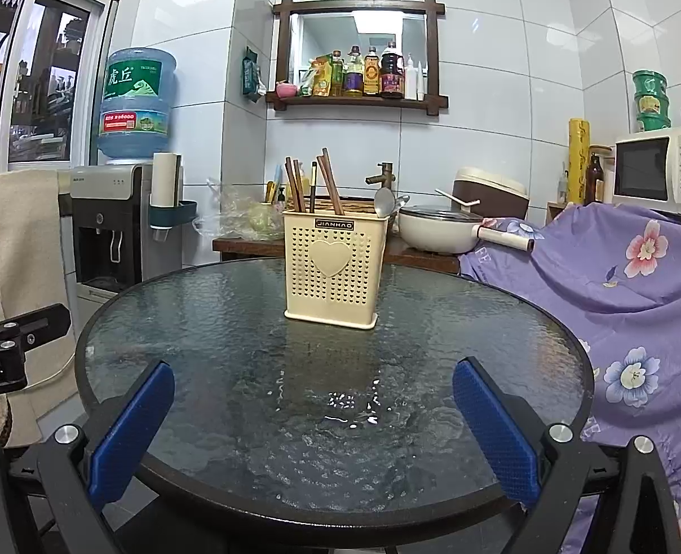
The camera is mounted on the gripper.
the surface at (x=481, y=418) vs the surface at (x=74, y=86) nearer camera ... The surface at (x=481, y=418)
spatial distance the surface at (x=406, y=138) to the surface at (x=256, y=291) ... 1.05 m
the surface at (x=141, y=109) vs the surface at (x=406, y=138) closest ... The surface at (x=141, y=109)
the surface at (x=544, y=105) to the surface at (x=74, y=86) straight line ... 1.96 m
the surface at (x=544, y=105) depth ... 1.21 m
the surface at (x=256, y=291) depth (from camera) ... 0.62 m
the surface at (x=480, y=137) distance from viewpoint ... 1.31 m
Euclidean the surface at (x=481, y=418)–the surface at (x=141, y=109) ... 1.18 m
